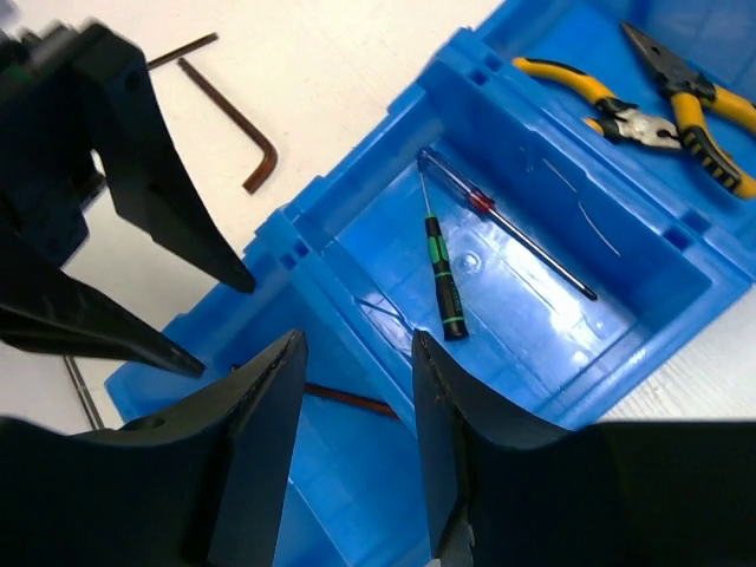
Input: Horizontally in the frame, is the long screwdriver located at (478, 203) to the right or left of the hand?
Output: Right
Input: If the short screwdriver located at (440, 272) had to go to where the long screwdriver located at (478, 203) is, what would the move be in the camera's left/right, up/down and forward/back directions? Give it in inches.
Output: 1.2 inches to the right / 2.0 inches up / 0.1 inches forward
